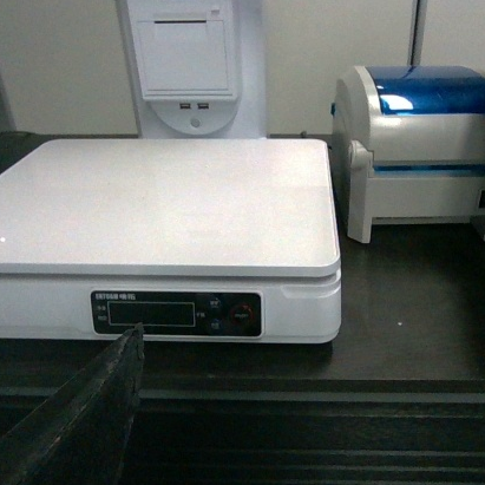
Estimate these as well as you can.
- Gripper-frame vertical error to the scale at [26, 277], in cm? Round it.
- Down 14cm.
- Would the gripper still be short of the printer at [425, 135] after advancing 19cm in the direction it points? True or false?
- True.
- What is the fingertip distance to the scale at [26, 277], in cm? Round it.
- About 33cm.
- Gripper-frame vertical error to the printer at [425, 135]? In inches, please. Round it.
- Down 3in.
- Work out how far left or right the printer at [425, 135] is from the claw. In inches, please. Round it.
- Right 5in.
